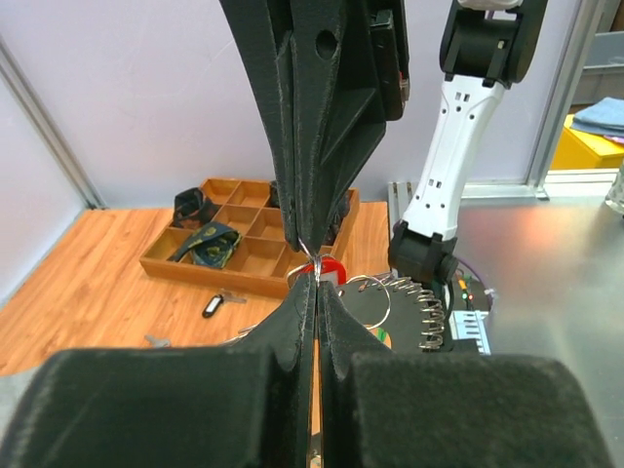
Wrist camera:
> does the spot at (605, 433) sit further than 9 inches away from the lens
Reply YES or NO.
YES.
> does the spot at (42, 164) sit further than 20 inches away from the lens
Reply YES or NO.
YES.
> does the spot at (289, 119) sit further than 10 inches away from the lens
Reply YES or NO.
NO.
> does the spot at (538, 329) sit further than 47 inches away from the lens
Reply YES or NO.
NO.
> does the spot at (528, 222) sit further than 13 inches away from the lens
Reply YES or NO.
YES.
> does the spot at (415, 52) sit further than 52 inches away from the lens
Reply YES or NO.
NO.
